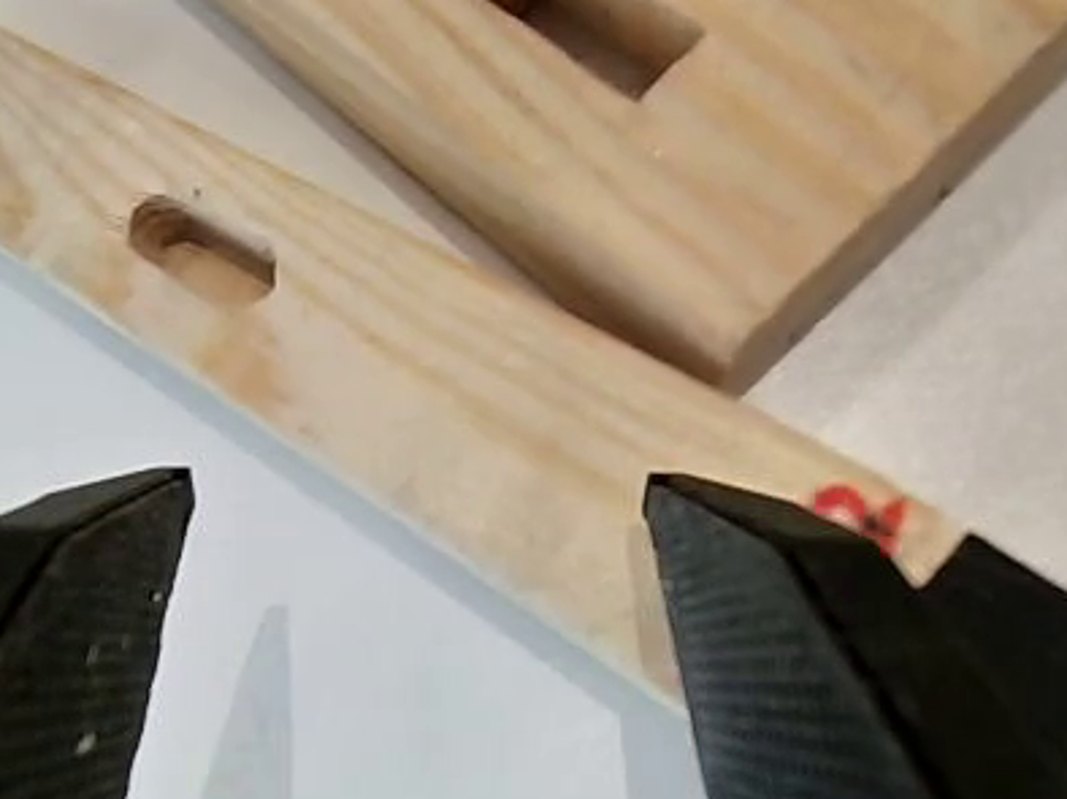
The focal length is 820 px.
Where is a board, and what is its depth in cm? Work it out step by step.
Location: (488, 415)
Opposite edges: (309, 454), (419, 243)
Span in the image = sqrt((419 - 309)**2 + (454 - 243)**2) = 238 px
Actual span ~ 3.5 cm
Distance = focal length * actual span / span in the image = 820 * 3.5 / 238 = 12.1 cm
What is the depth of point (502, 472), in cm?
11.2
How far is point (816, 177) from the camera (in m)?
0.11
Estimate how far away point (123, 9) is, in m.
0.17
